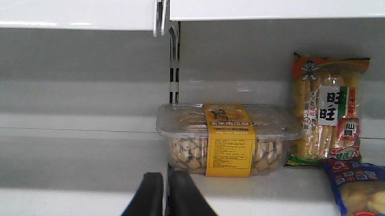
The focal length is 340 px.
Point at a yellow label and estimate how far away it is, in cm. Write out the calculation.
Position in the image: (226, 138)
Edges: (208, 140), (256, 140)
Size in the image = 256 - 208 = 48 px
Actual size ≈ 7.3 cm
Distance from the camera = focal length × actual size / size in the image = 340 × 7.3 / 48 = 51.7 cm
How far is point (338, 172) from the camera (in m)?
0.538
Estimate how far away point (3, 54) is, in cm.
68.9
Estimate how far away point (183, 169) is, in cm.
58.5
